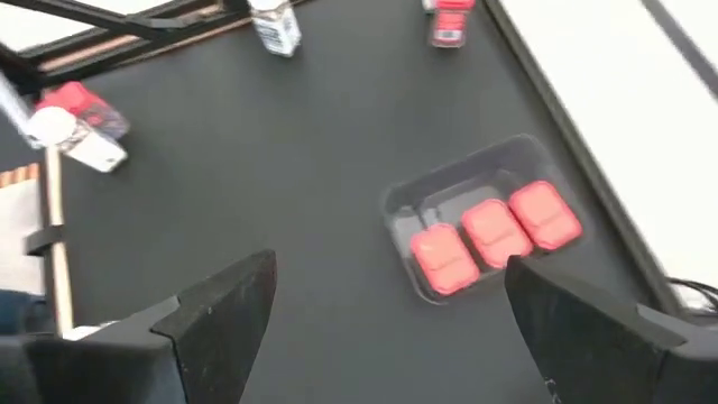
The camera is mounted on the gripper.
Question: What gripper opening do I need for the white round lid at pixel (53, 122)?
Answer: ~5.0 centimetres

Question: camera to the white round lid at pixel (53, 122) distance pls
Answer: ~45.1 centimetres

